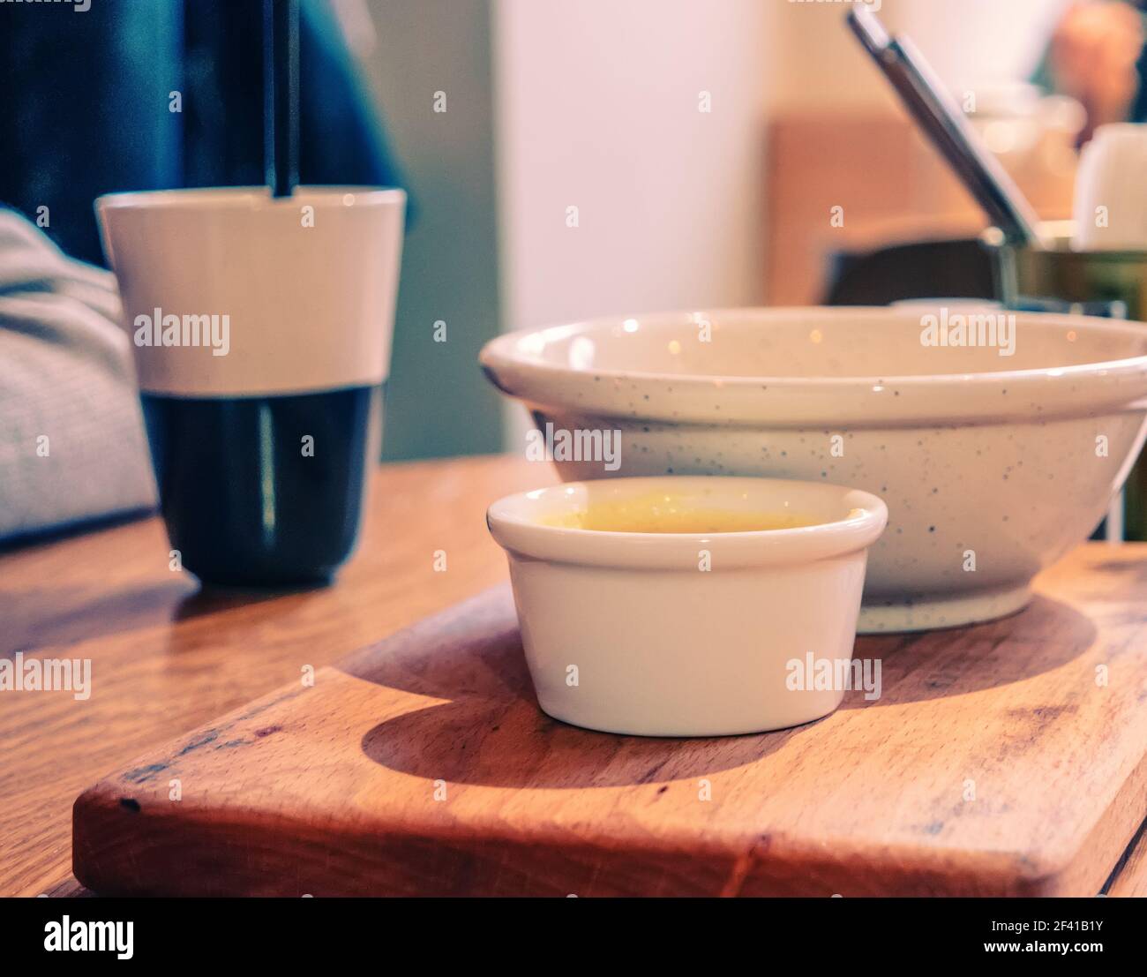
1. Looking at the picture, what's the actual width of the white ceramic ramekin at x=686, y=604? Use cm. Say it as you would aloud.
Seven centimetres.
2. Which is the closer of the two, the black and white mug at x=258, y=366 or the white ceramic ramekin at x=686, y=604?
The white ceramic ramekin.
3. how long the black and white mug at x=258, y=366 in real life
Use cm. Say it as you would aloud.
Eleven centimetres.
